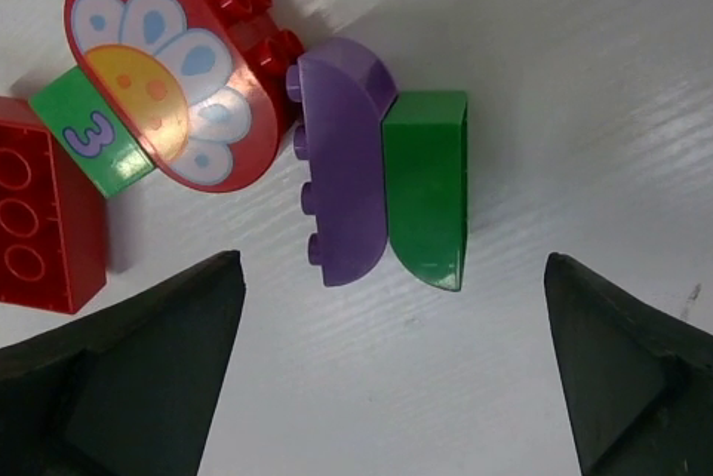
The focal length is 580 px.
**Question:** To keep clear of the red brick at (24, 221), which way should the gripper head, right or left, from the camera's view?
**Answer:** right

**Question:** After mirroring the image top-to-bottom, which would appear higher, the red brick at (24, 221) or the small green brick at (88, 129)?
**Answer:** the red brick

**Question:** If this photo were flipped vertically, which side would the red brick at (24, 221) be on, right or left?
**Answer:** left

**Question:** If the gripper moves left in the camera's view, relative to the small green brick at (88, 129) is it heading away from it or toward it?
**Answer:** toward it

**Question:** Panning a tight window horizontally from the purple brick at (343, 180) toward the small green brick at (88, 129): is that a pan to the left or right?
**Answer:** left

